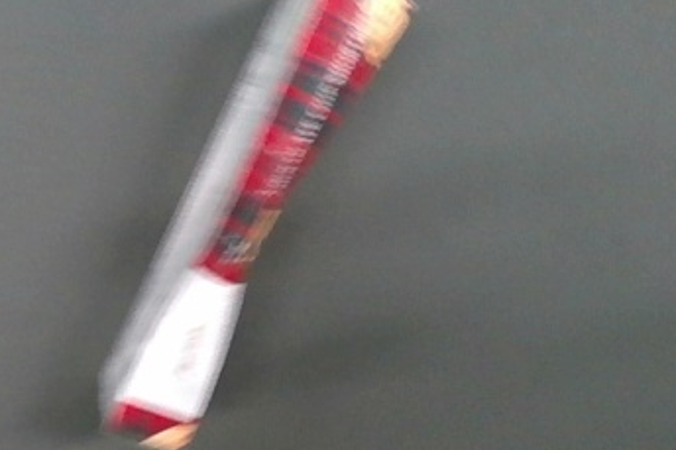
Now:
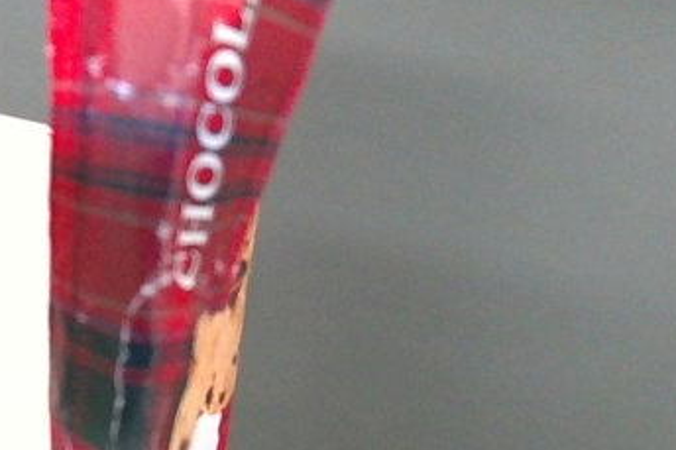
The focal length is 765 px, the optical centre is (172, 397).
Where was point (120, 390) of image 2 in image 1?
moved
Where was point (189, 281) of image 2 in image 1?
moved
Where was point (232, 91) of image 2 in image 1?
moved
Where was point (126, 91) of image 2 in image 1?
moved
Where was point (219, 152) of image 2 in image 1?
moved
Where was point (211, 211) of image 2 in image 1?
moved
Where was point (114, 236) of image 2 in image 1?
moved
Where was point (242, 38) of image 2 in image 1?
moved
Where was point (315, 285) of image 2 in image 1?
out of view
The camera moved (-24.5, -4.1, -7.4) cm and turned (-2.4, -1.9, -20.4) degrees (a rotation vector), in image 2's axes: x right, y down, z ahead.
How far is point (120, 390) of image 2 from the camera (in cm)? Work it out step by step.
Match in image 1: it moved, so can't triangulate
Estimated depth ≈ 8.4 cm
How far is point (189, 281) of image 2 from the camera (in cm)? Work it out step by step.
Match in image 1: it moved, so can't triangulate
Estimated depth ≈ 8.1 cm
